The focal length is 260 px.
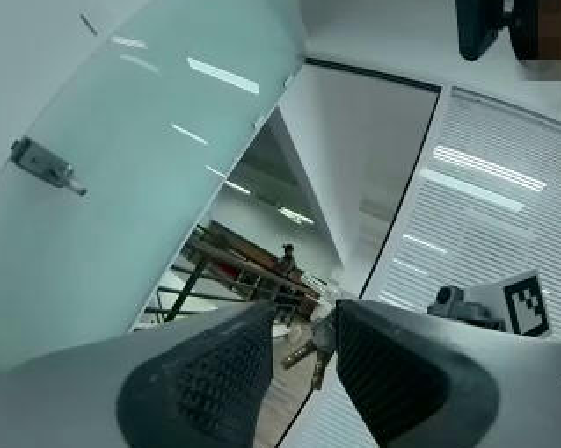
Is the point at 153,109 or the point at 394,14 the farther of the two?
the point at 394,14

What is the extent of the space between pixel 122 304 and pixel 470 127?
1.816 metres

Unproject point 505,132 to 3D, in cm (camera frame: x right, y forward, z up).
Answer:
(109.0, 98.1, 40.5)

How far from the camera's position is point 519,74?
0.973 meters

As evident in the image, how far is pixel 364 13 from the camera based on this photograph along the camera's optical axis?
1.372m

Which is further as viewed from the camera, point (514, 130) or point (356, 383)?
point (514, 130)

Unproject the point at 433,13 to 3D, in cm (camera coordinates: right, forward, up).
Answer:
(99.7, 122.7, 134.8)

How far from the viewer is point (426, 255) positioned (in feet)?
3.172

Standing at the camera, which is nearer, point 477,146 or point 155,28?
point 155,28

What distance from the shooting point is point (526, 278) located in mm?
186

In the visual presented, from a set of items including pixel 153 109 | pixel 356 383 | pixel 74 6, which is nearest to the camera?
pixel 356 383

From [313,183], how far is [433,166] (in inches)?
79.61

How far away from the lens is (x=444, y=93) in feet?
3.662

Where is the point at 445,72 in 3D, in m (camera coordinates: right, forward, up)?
(0.889, 1.119, 0.789)

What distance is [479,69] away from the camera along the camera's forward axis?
1.062 meters

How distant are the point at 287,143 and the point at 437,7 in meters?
1.597

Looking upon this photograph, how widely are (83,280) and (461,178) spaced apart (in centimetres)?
157.1

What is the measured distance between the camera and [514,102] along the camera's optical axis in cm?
96.2

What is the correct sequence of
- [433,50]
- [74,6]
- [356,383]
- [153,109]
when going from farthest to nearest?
[433,50], [153,109], [74,6], [356,383]

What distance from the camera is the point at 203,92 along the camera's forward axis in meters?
0.942

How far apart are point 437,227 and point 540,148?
0.707 m

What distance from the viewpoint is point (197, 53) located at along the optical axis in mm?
822

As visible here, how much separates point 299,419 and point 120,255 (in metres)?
0.903
